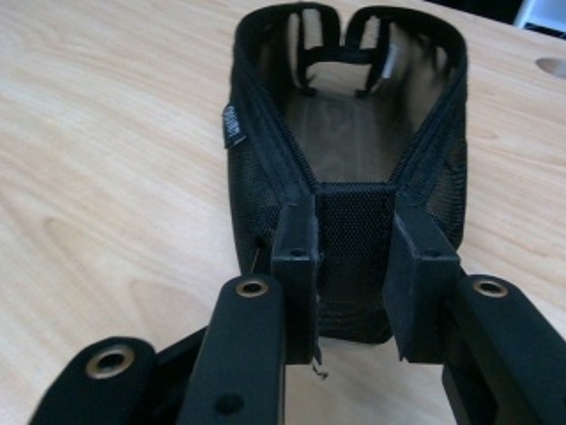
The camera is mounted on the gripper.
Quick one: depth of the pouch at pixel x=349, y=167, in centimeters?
The camera is 21.9 centimeters from the pouch at pixel x=349, y=167.
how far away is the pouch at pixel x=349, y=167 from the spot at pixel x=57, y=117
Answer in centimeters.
approx 18.3 centimeters
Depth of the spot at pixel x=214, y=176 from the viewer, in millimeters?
215 millimeters, roughly.
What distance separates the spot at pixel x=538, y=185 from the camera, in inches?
It's about 8.7 inches away.
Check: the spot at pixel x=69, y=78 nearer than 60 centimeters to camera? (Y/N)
Y.
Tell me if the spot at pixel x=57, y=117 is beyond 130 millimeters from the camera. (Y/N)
Y.
